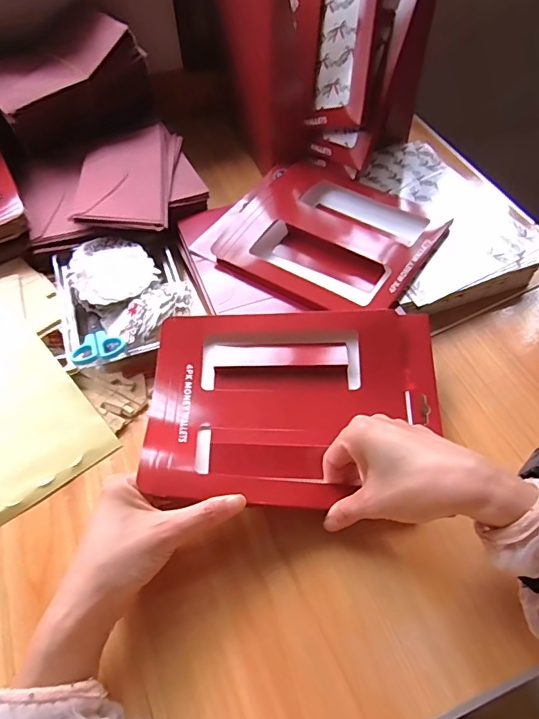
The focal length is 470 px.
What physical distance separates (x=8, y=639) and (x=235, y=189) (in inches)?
22.50

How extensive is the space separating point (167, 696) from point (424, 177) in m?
0.627

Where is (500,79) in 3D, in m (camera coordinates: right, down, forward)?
(0.761, -0.907, 1.618)

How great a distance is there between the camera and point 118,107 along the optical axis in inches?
26.65

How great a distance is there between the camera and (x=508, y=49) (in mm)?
1530

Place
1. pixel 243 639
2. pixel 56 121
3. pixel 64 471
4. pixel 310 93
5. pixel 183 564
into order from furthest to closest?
1. pixel 56 121
2. pixel 310 93
3. pixel 64 471
4. pixel 183 564
5. pixel 243 639

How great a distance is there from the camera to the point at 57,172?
624mm

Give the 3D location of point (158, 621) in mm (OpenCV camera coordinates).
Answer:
(-82, 195, 335)

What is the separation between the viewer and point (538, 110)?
154.4 centimetres

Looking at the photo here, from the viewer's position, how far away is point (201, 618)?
336 millimetres

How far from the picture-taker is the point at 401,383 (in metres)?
0.432

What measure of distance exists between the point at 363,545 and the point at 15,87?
62.9cm

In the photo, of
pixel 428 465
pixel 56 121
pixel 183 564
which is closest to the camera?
pixel 428 465

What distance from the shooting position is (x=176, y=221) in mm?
587

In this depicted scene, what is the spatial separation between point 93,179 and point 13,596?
18.04 inches

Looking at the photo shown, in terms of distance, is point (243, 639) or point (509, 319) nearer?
point (243, 639)

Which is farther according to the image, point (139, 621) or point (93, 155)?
point (93, 155)

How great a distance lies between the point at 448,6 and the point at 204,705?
1971mm

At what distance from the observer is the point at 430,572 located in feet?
1.128

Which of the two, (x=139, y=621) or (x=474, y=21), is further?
(x=474, y=21)

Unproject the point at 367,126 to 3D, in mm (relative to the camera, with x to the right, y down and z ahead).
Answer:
(112, -259, 558)

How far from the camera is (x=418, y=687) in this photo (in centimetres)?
29.9

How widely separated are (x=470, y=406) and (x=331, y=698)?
280 mm
